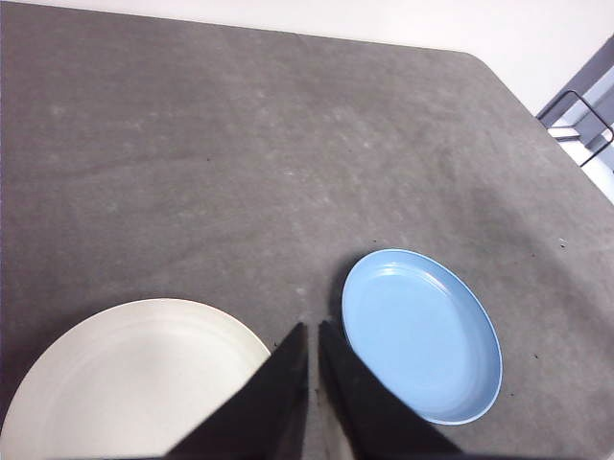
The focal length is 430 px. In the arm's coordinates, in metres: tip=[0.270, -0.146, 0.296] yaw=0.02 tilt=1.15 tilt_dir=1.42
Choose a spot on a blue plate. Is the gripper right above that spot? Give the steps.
Blue plate: at (416, 325)
Where the gripper would land: below the picture
Error right in the picture ≈ 0.219 m
Error up in the picture ≈ 0.198 m
Picture right, in the arm's axes = (cos(yaw), sin(yaw)) = (cos(0.02), sin(0.02)) = (1.000, 0.020)
Picture up, in the arm's axes = (-sin(yaw), cos(yaw)) = (-0.020, 1.000)
Move = error right * picture right + error up * picture up = 0.219 * (1.000, 0.020) + 0.198 * (-0.020, 1.000) = (0.215, 0.202) m
New position = tip + move = (0.270, -0.146) + (0.215, 0.202) = (0.485, 0.056) m
Distance to move = sqrt(0.215^2 + 0.202^2) = 0.295 m
Lined up (within 0.02 m)? 0.295 >= 0.02, so no
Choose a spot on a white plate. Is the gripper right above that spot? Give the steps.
White plate: at (137, 374)
Where the gripper would land: below the picture
Error right in the picture ≈ -0.056 m
Error up in the picture ≈ 0.097 m
Picture right, in the arm's axes = (cos(yaw), sin(yaw)) = (cos(0.02), sin(0.02)) = (1.000, 0.020)
Picture up, in the arm's axes = (-sin(yaw), cos(yaw)) = (-0.020, 1.000)
Move = error right * picture right + error up * picture up = -0.056 * (1.000, 0.020) + 0.097 * (-0.020, 1.000) = (-0.058, 0.096) m
New position = tip + move = (0.270, -0.146) + (-0.058, 0.096) = (0.212, -0.050) m
Distance to move = sqrt((-0.058)^2 + 0.096^2) = 0.112 m
Lined up (within 0.02 m)? 0.112 >= 0.02, so no
